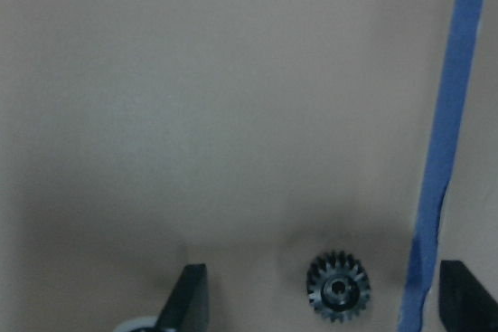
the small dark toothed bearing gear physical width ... 2.1 cm
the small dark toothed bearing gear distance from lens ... 14.8 cm
